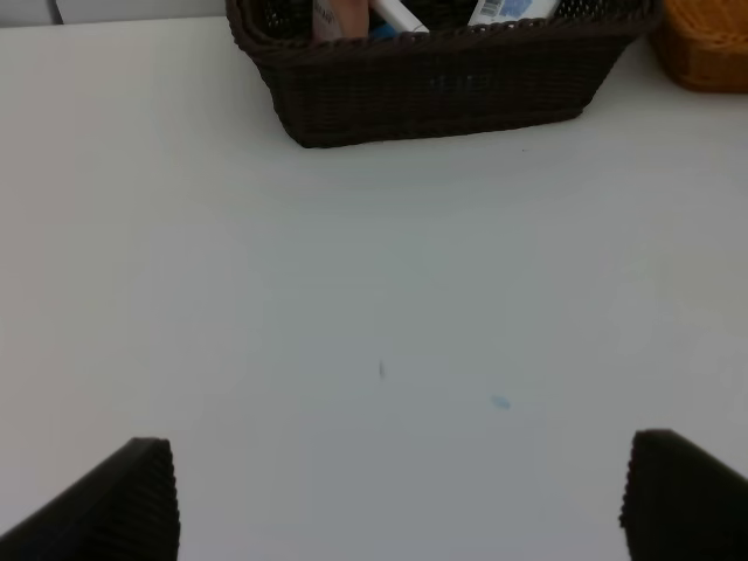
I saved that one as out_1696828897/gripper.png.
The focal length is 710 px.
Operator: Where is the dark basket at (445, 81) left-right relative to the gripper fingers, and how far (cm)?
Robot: right 4.1 centimeters
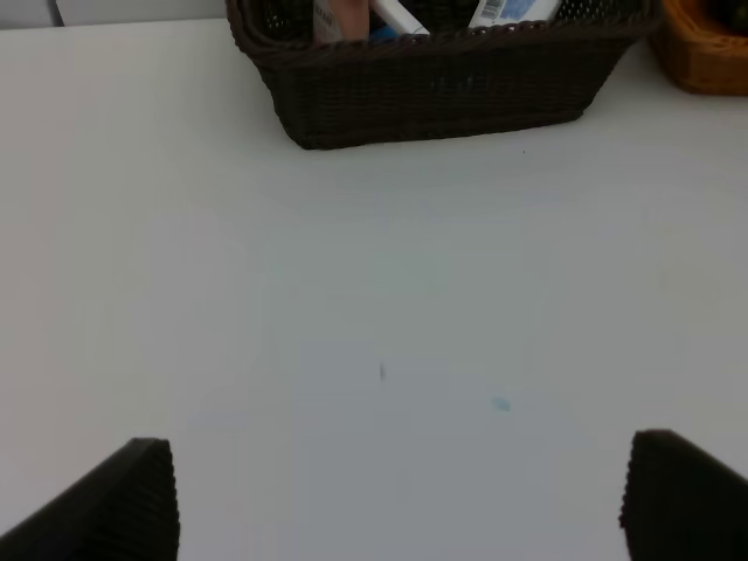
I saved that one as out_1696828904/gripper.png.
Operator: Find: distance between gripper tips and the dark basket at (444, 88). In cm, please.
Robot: 38.0 centimeters
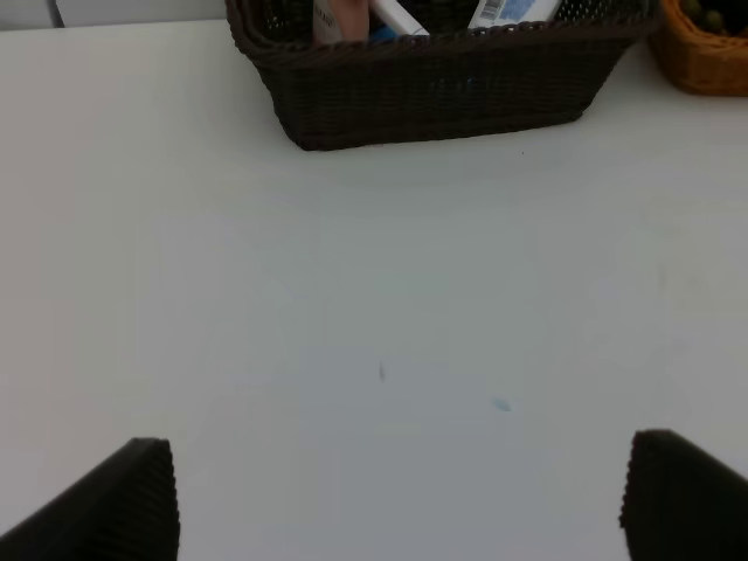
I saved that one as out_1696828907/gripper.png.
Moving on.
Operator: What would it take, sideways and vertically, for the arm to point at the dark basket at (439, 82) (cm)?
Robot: right 3.7 centimeters; up 1.5 centimeters
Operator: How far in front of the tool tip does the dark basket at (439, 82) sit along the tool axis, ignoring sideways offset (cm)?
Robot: 37.8 centimeters
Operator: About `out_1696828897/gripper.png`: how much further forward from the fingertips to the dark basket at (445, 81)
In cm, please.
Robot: 37.3 centimeters
